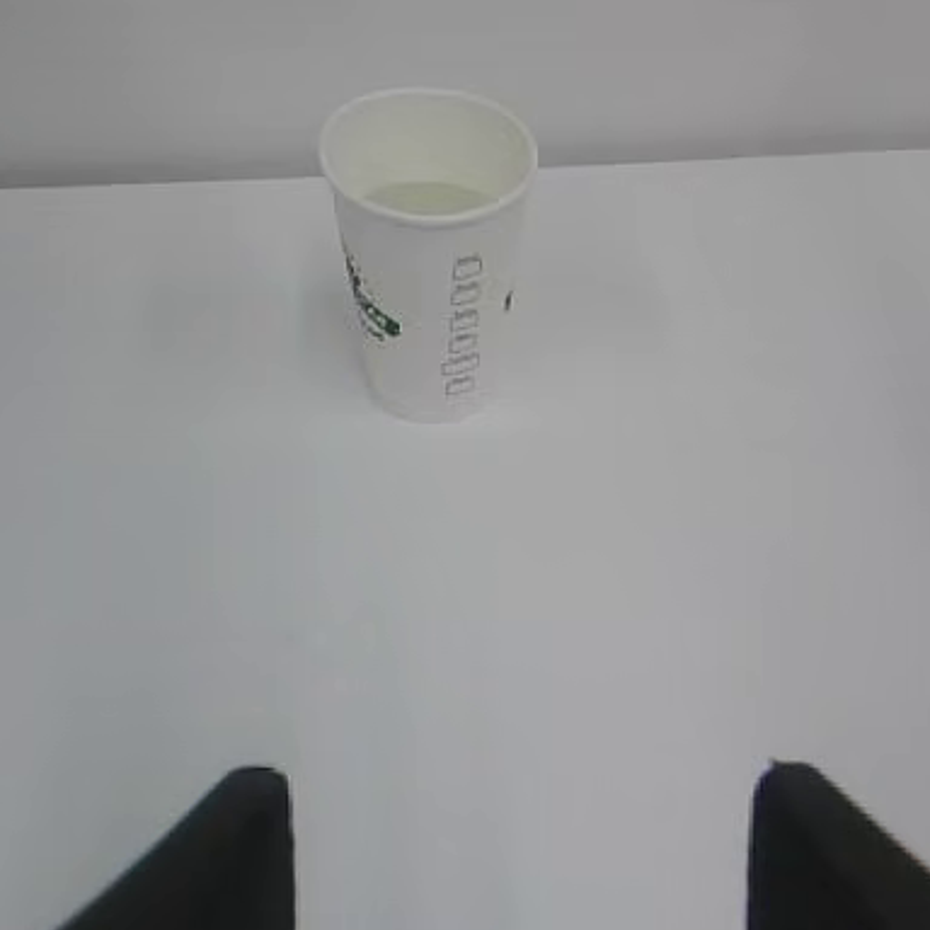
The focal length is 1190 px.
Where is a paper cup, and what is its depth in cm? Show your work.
Pixel: (432, 168)
Endpoints: (428, 90), (428, 420)
Span in pixels = 420 - 90 = 330 px
True span ≈ 13.4 cm
Depth = focal length · true span / span in pixels = 1190 · 13.4 / 330 = 48.3 cm
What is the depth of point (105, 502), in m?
0.487
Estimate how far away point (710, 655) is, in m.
0.445
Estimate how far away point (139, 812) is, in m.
0.397
